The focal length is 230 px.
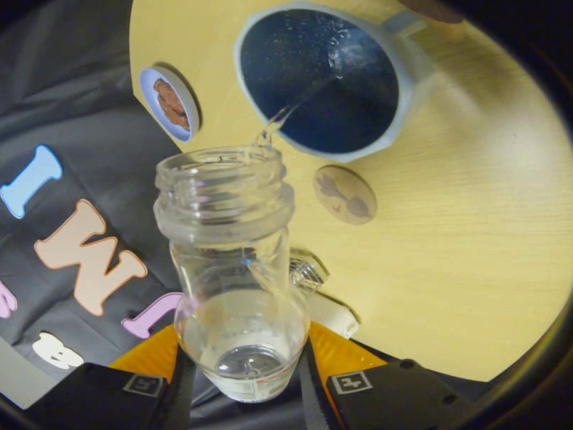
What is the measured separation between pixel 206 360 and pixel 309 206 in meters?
0.271

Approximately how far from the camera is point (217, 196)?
0.064 meters

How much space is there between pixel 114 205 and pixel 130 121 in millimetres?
343

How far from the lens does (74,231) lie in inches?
20.45

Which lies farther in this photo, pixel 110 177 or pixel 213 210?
pixel 110 177

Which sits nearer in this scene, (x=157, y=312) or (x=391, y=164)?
(x=391, y=164)

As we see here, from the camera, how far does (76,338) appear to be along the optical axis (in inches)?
18.44

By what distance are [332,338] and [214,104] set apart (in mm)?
364

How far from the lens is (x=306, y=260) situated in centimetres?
40.5

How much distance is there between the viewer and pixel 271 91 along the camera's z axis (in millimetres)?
114

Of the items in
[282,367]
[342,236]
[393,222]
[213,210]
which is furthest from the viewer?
[342,236]

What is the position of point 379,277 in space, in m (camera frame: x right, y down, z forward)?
(0.135, 0.098, 0.302)

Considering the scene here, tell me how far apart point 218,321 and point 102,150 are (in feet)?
2.673

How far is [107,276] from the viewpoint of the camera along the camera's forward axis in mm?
567

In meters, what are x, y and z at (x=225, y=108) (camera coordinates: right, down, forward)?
(-0.083, -0.183, 0.301)

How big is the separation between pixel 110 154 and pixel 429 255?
869 mm

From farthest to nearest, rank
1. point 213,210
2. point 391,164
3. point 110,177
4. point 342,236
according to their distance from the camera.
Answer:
point 110,177 → point 342,236 → point 391,164 → point 213,210

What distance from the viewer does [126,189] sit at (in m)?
0.616

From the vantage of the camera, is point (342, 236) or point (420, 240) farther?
point (342, 236)

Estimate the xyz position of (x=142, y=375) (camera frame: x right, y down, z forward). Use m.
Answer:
(-0.051, 0.070, 0.054)

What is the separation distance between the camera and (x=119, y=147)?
600mm

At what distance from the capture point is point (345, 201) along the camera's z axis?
0.268 meters

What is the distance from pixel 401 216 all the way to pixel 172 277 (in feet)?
2.318
